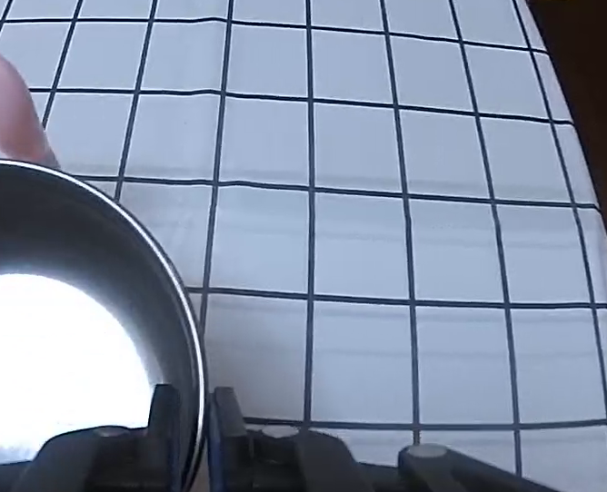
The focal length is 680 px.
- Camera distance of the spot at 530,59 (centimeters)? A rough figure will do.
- 32 centimeters
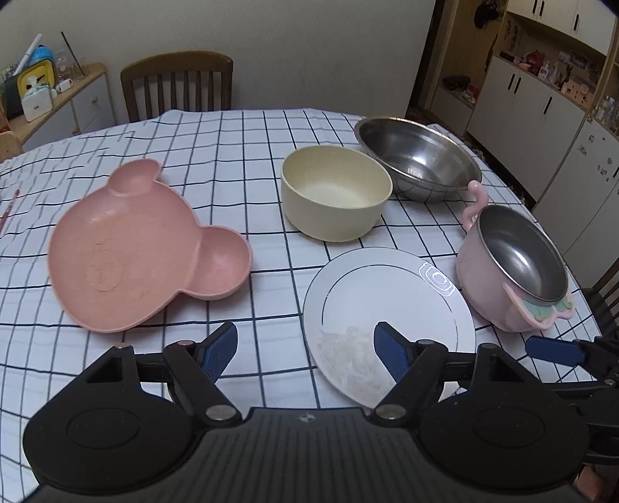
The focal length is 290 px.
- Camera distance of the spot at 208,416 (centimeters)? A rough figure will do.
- 6 centimeters
